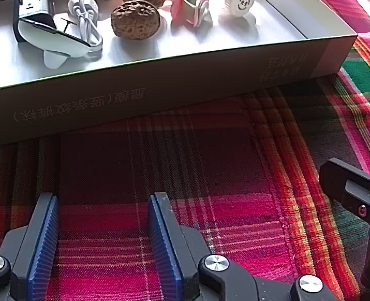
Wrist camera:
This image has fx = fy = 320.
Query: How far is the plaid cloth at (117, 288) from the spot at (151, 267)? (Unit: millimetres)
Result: 16
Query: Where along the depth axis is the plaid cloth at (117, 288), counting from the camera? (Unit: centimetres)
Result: 11.2
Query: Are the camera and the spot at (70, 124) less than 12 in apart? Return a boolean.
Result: True
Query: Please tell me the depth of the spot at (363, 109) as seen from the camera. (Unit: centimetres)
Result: 20.3
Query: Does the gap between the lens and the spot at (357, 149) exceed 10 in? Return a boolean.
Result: False
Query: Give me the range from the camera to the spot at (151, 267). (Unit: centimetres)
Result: 11.9
